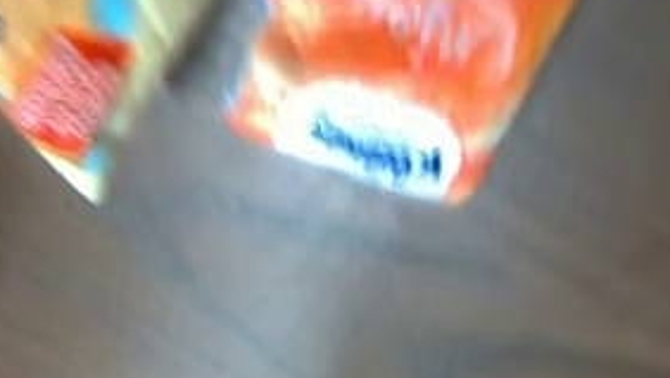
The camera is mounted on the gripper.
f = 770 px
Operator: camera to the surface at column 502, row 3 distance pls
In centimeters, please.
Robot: 12.5 cm.
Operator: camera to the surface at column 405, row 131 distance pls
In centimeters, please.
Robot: 15.0 cm.
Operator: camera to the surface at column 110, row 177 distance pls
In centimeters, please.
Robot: 21.6 cm.
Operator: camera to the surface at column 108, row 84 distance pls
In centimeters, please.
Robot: 14.4 cm.
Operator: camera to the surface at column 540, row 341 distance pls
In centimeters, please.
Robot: 20.7 cm.
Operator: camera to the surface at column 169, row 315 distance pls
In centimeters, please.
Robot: 24.3 cm.
